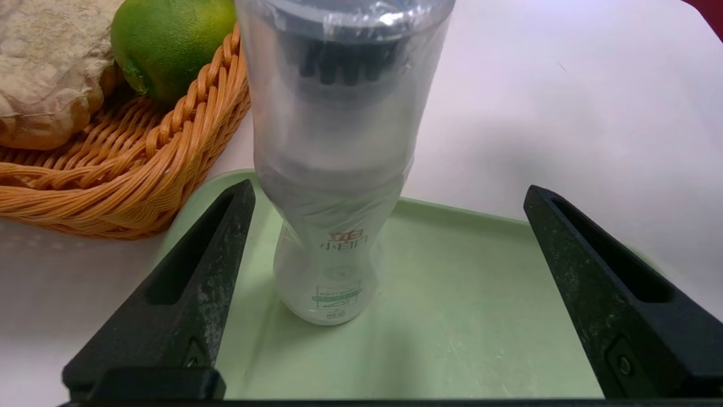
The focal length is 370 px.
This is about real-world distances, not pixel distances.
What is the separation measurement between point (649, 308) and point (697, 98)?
0.356 meters

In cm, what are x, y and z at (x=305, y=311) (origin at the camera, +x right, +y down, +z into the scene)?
(-2.4, 4.6, 16.0)

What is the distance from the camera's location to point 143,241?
195 mm

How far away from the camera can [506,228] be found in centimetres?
21.8

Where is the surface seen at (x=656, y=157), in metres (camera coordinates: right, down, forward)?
(0.220, -0.036, 0.269)

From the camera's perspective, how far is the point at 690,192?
0.251 meters

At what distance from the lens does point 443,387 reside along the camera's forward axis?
6.51 inches

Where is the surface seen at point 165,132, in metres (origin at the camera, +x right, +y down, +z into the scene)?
(-0.067, -0.025, 0.124)

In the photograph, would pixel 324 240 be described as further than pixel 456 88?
No

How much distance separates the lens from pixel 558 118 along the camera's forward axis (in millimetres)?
285

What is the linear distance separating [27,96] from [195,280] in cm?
17.7

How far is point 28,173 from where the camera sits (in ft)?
0.360

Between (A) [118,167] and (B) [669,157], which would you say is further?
(B) [669,157]

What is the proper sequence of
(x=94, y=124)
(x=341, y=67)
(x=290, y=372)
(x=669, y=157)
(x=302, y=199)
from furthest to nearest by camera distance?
1. (x=669, y=157)
2. (x=94, y=124)
3. (x=290, y=372)
4. (x=302, y=199)
5. (x=341, y=67)

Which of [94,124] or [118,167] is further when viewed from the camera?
[94,124]

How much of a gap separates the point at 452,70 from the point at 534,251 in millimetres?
175

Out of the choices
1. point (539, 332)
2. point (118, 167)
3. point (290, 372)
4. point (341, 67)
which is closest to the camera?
point (341, 67)

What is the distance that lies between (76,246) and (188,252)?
5.79 inches

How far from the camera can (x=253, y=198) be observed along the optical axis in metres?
0.126

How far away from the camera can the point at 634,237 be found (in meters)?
0.225

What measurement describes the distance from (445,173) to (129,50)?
197 mm

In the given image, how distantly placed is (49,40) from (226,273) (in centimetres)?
19.6

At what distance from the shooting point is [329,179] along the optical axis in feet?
0.267
